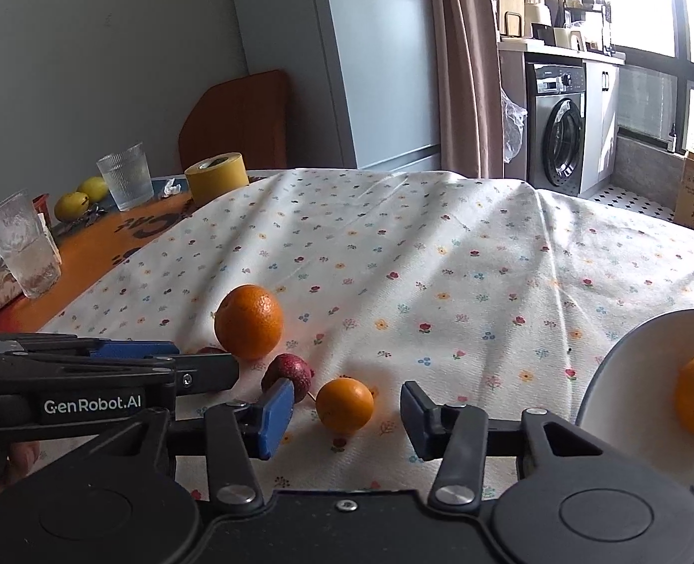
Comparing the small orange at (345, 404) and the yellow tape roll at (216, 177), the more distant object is the yellow tape roll.
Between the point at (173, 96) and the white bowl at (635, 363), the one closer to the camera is the white bowl at (635, 363).
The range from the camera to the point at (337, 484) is fourteen centimetres.
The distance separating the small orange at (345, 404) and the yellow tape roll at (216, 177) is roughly thirty-seven centimetres.
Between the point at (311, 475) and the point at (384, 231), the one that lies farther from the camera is the point at (384, 231).
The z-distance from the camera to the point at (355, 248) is thirty centimetres.
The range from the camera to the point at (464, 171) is one hundred nine centimetres.
